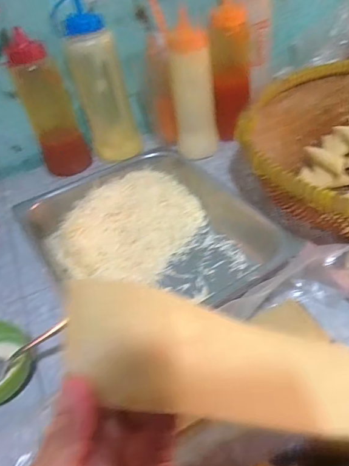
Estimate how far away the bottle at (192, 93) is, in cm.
63.2
